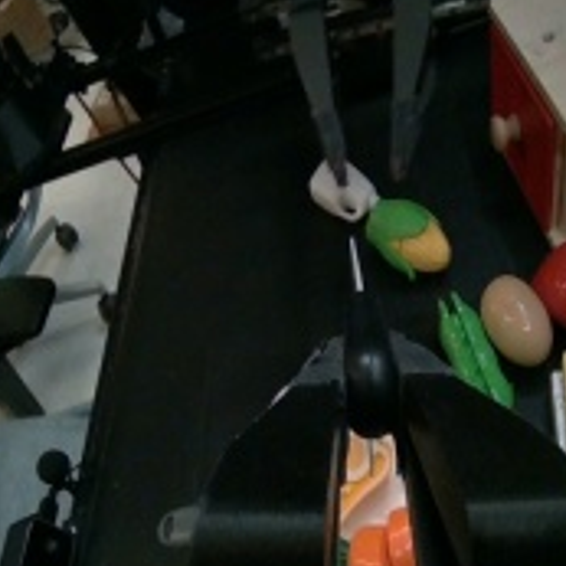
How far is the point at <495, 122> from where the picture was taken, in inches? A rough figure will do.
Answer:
18
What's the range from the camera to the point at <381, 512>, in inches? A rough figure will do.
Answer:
13
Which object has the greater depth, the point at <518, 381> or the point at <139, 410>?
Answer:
point at <139, 410>
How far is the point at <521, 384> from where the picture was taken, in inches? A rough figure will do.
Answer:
15
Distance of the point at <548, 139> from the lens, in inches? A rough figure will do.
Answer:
15
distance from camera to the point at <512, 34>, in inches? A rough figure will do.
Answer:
17
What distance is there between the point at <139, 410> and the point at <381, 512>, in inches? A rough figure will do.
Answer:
10
